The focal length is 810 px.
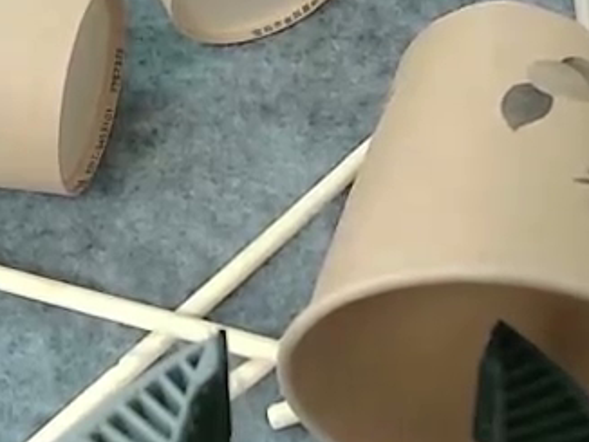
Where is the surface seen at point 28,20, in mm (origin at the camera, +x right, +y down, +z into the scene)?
(-51, -39, 159)

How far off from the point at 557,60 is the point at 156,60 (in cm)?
10.4

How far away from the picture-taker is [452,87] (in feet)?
0.488

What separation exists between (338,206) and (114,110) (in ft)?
0.198

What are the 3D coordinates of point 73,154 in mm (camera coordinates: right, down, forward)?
(-47, -14, 176)

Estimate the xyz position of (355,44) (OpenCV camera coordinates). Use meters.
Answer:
(0.016, -0.045, 0.209)

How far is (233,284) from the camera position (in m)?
0.184

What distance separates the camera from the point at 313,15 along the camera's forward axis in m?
0.212

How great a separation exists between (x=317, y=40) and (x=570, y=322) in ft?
0.314

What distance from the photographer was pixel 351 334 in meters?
0.158

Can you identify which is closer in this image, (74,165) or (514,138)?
(514,138)

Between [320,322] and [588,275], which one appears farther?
[320,322]

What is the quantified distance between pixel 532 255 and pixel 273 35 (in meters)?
0.119

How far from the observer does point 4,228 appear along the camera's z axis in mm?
196

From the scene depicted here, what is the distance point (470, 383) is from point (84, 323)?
0.285 ft

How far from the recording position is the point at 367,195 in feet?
0.469

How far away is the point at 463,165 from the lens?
0.130 meters

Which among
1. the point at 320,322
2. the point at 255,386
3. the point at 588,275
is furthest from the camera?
the point at 255,386

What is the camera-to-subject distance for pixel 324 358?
15.0cm

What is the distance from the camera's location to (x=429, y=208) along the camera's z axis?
0.410ft

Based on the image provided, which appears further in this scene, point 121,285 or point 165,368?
point 121,285

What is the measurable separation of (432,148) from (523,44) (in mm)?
33

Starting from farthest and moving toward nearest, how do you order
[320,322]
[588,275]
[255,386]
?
[255,386] > [320,322] > [588,275]
